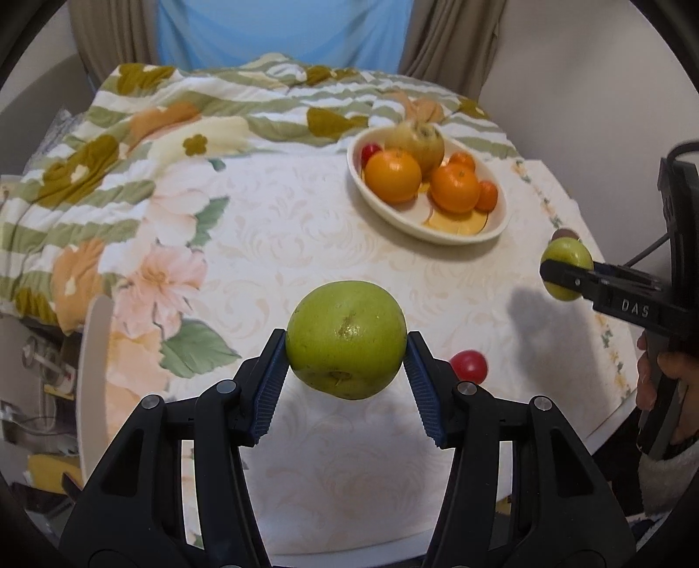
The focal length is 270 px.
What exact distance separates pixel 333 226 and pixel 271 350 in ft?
0.58

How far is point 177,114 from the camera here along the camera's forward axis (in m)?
0.58

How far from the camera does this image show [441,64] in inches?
42.49

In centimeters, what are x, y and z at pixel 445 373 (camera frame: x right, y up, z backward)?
(3.4, -3.7, -8.4)

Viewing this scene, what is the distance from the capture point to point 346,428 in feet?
0.55

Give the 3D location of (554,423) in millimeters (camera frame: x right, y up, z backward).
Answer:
(60, -45, -51)

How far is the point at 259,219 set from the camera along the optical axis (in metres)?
0.25

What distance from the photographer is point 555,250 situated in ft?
0.57

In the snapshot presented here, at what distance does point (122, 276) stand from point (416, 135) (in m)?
0.34

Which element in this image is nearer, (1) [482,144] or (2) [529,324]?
(2) [529,324]

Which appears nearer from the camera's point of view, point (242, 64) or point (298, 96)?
point (298, 96)

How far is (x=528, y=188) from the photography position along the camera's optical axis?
366 mm

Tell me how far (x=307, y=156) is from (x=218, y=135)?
419 millimetres

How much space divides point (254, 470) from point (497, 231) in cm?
29.9

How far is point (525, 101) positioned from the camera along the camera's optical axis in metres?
0.83

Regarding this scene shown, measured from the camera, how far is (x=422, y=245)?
0.26 m

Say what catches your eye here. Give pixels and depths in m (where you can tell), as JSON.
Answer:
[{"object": "tablecloth", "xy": [305, 227], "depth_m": 0.254}, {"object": "quilt", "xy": [130, 144]}, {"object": "green apple", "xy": [345, 338], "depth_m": 0.095}, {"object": "small red fruit", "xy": [468, 366], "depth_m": 0.178}]

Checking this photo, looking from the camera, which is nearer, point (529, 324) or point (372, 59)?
point (529, 324)
